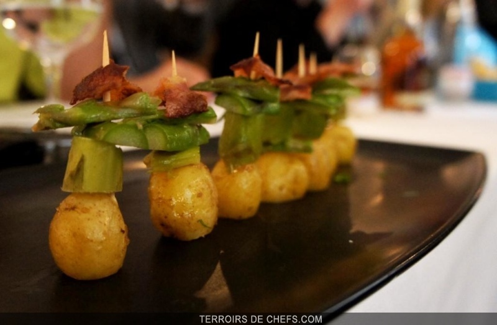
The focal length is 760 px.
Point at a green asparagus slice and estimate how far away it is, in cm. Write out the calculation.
Position in the image: (147, 134)
Edges: (72, 130), (208, 138)
Size in the image = sqrt((208 - 72)^2 + (138 - 130)^2) = 136 px
Actual size ≈ 5.5 cm
Depth = focal length * actual size / size in the image = 760 * 5.5 / 136 = 30.7 cm
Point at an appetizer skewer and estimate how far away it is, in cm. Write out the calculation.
Position in the image: (89, 211)
Edges: (86, 278), (104, 36)
Size in the image = sqrt((104 - 86)^2 + (278 - 36)^2) = 243 px
Actual size ≈ 9.5 cm
Depth = focal length * actual size / size in the image = 760 * 9.5 / 243 = 29.7 cm
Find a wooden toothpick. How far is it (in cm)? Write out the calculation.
Position in the image: (105, 63)
Edges: (105, 30), (107, 100)
Size in the image = sqrt((107 - 105)^2 + (100 - 30)^2) = 70 px
Actual size ≈ 2.9 cm
Depth = focal length * actual size / size in the image = 760 * 2.9 / 70 = 31.5 cm
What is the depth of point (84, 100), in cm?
29.7
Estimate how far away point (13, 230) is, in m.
0.340
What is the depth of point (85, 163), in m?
0.295
